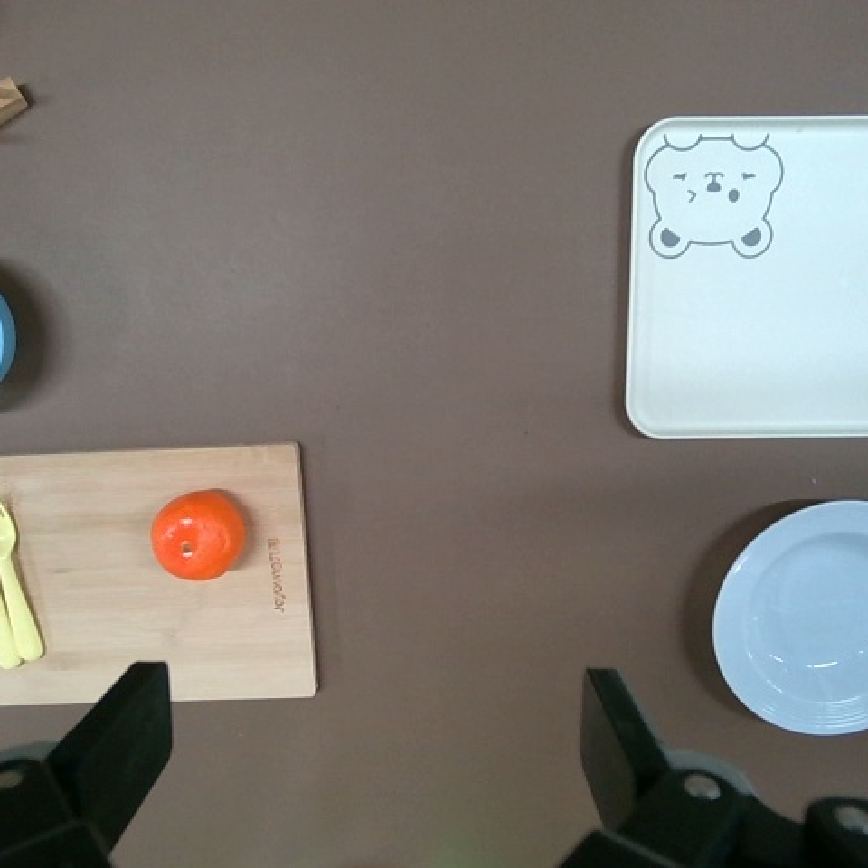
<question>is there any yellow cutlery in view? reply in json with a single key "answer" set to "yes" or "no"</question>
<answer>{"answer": "yes"}</answer>
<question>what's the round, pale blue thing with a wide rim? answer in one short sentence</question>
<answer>it's a plate.</answer>
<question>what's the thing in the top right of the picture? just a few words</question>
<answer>white tray with a bear drawing</answer>
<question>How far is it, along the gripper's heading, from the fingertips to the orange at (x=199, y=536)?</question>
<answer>Roughly 39.9 centimeters.</answer>
